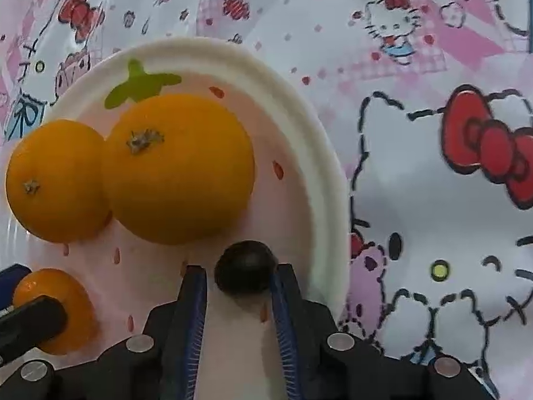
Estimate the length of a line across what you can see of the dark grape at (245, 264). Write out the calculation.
Actual span: about 2.3 cm
Edge pixels: (236, 296), (253, 241)
Span in the image = sqrt((253 - 236)^2 + (296 - 241)^2) = 58 px
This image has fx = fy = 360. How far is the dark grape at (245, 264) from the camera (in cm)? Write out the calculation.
Depth = focal length * actual span / span in the image = 360 * 2.3 / 58 = 14.3 cm
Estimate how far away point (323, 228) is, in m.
0.12
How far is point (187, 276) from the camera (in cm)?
11.2
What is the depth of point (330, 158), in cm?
11.7
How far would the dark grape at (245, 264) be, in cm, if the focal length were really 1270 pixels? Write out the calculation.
Depth = focal length * actual span / span in the image = 1270 * 2.3 / 58 = 50.4 cm
